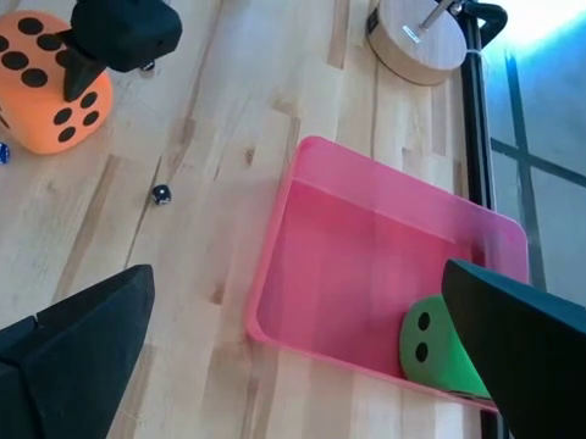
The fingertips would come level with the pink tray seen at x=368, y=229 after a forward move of 30 cm.
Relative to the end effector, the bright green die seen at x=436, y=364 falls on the right.
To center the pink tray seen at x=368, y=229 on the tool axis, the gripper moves 9 cm to the right and 11 cm down.
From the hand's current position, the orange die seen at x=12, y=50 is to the left.
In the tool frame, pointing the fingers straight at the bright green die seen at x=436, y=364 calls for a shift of 13 cm to the right and 17 cm down.
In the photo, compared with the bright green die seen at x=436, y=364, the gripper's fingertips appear higher.
